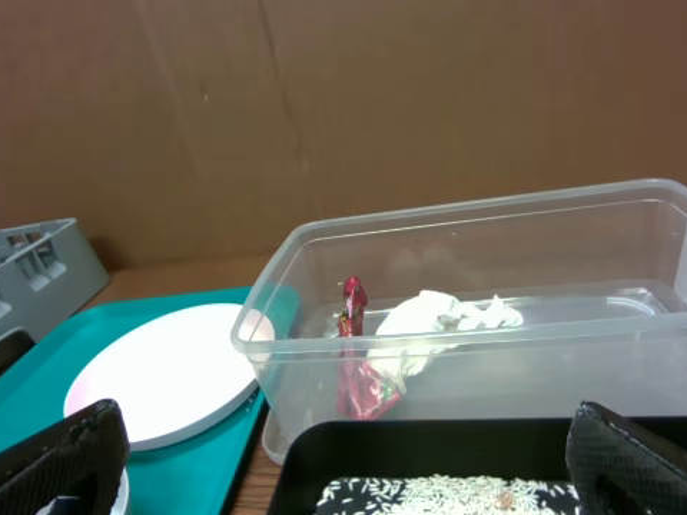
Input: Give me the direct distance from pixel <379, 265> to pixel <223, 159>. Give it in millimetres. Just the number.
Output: 298
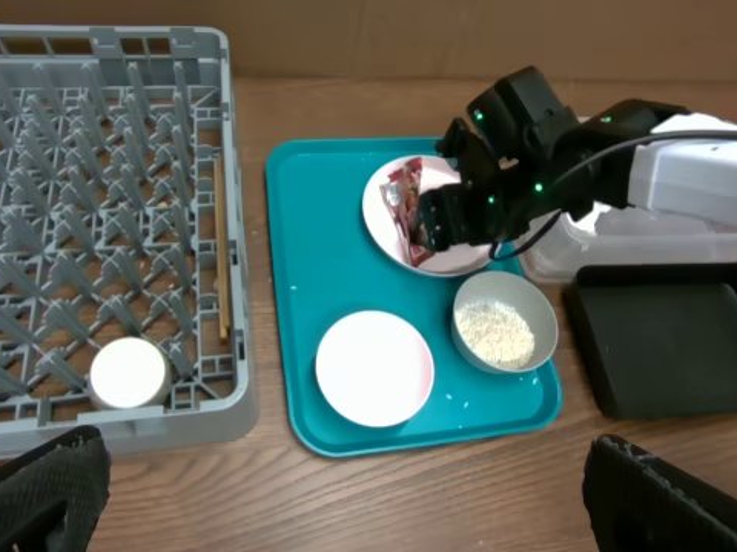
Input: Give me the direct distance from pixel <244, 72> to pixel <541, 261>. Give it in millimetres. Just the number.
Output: 498
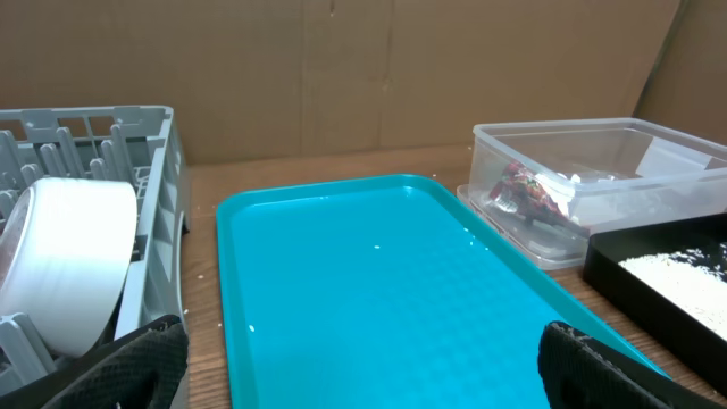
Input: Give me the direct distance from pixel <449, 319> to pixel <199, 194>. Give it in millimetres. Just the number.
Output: 362
